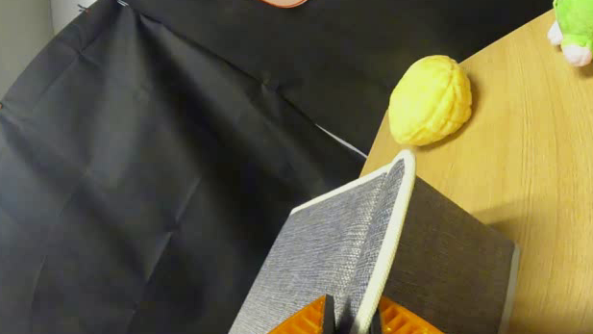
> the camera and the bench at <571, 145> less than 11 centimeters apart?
No.
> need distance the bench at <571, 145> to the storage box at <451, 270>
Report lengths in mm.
Best guess: 209 millimeters.
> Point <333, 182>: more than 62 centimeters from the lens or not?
Yes.
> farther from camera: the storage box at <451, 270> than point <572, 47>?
No.
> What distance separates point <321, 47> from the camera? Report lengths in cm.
That's 84.6 centimeters.
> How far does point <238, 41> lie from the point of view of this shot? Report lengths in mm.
I'd say 988 millimeters.
